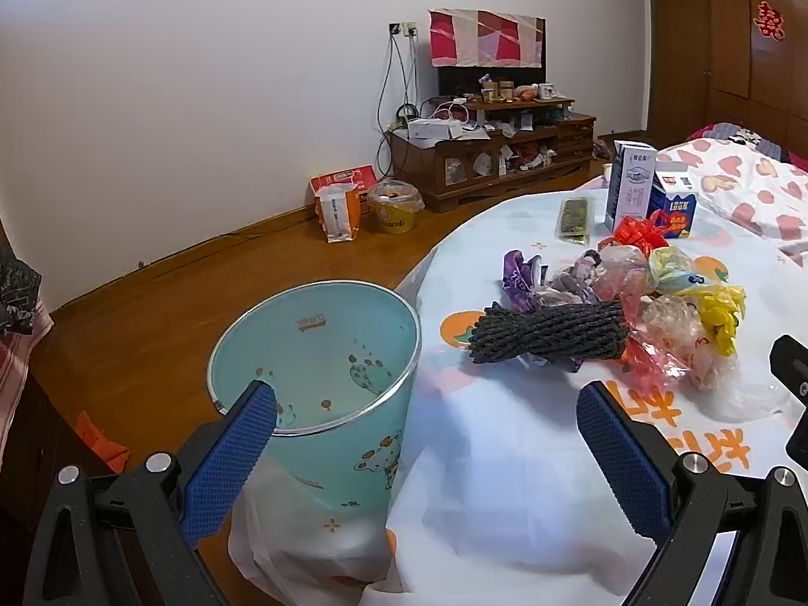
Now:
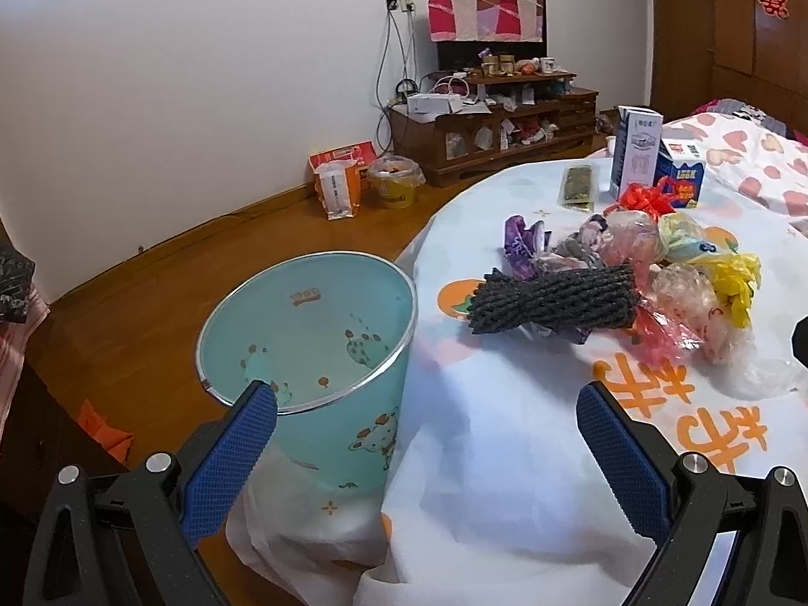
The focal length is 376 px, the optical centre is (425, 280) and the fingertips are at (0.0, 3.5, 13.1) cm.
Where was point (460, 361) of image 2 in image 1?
[461, 388]
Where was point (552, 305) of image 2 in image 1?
[547, 338]
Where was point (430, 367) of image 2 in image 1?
[433, 393]
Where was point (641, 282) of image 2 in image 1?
[631, 314]
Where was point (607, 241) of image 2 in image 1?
[600, 275]
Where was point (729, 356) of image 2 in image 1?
[714, 382]
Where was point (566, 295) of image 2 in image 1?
[560, 329]
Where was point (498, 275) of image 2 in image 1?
[497, 309]
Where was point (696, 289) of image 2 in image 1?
[684, 319]
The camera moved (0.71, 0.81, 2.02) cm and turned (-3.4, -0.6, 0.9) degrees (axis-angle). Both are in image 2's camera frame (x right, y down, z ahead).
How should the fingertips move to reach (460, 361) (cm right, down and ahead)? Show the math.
In image 1: (461, 388)
Lens distortion: small
Corrected for the turn = (461, 388) rotated by (3.4, 0.6, -0.9) degrees = (466, 364)
Parallax in x = 466 - 460 = 6 px, too small to triangulate
Depth ≈ 26.6 cm
Right of the camera ≈ 2.5 cm
Down from the camera ≈ 5.9 cm
From the fingertips = (right, down, depth) - fingertips = (2.5, 5.9, 26.6) - (0.0, 3.5, 13.1) = (2.5, 2.4, 13.5) cm
Would closing now pinch that exact spot? no
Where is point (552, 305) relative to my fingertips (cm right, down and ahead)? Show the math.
In image 1: (547, 338)
Lens distortion: small
Corrected for the turn = (547, 338) rotated by (3.4, 0.6, -0.9) degrees = (551, 314)
Parallax in y = 314 - 305 = 9 px, too small to triangulate
Depth ≈ 23.2 cm
Right of the camera ≈ 8.2 cm
Down from the camera ≈ 1.6 cm
From the fingertips = (right, down, depth) - fingertips = (8.2, 1.6, 23.2) - (0.0, 3.5, 13.1) = (8.2, -1.9, 10.1) cm
Would closing now pinch that exact spot? no
